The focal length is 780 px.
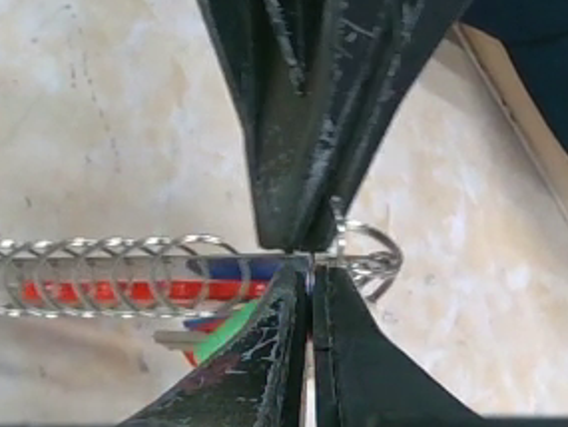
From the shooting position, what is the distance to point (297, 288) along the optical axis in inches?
5.26

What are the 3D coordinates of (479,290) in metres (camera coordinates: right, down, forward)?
(0.107, 0.042, 0.422)

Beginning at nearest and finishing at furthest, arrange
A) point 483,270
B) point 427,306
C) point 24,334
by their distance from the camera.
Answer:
point 24,334 < point 427,306 < point 483,270

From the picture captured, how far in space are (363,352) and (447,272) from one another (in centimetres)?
31.8

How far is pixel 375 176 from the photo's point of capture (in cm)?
39.1

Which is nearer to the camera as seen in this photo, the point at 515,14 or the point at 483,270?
the point at 515,14

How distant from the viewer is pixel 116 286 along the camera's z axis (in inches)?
7.33

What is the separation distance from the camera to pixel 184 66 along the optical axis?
334 millimetres

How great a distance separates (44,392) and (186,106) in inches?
5.00

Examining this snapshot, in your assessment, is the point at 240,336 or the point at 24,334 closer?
the point at 240,336

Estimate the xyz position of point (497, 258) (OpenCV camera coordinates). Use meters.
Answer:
(0.121, 0.025, 0.438)

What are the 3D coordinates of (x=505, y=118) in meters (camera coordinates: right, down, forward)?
(0.137, -0.059, 0.474)

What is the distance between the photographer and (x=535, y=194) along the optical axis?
476mm

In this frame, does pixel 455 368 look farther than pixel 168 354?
Yes

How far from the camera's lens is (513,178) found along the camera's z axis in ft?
1.524

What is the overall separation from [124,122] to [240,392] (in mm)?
236

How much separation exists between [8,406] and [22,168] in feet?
0.266

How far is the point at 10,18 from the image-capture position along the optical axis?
0.954 feet

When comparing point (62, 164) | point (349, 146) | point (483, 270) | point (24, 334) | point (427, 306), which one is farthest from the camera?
point (483, 270)

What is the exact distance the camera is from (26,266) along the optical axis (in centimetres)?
19.1

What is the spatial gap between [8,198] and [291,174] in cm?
15.0

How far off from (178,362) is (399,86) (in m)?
0.181

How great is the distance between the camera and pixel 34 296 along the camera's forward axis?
0.195 meters
